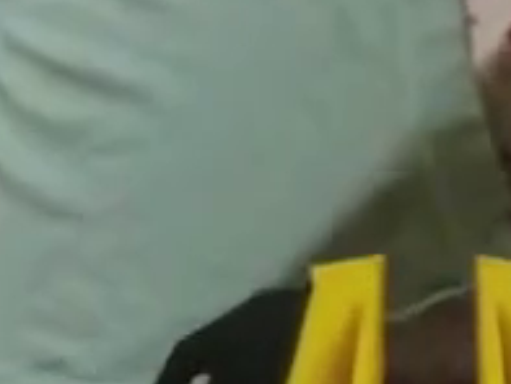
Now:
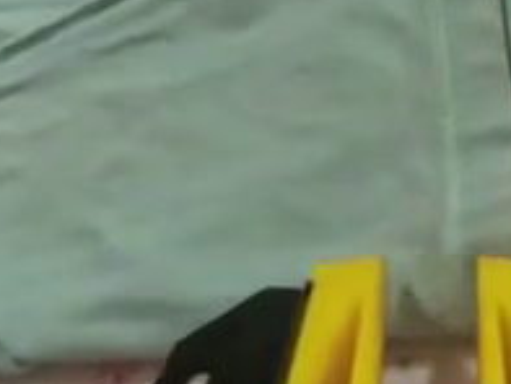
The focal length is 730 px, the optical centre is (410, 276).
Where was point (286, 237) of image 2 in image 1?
out of view
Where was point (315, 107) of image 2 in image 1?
out of view
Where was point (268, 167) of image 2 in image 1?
out of view
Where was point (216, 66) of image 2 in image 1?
out of view
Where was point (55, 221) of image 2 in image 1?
[138, 10]
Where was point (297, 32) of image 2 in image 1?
out of view
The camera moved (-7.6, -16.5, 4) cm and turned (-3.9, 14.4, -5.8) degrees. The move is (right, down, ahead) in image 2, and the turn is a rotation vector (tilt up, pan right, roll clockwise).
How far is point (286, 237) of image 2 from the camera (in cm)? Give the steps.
Match in image 1: out of view, so can't triangulate
Depth ≈ 23.0 cm
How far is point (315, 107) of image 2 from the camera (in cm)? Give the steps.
Match in image 1: out of view, so can't triangulate
Depth ≈ 23.8 cm
